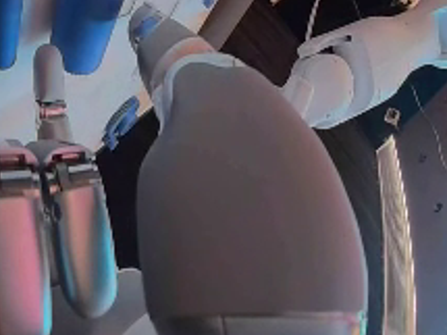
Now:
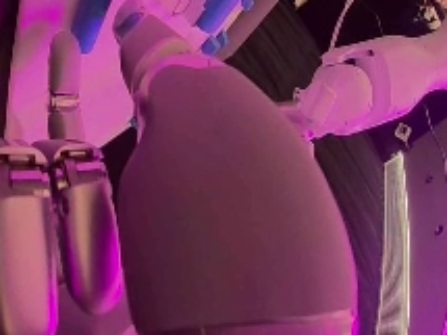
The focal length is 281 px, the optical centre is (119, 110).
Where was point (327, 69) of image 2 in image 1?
[304, 62]
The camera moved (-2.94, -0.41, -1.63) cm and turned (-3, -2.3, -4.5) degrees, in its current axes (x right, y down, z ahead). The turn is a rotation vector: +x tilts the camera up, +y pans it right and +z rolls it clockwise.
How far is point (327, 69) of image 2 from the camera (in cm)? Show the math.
Match in image 1: (304, 62)
Lens distortion: too large to triangulate
Estimated depth ≈ 34.5 cm
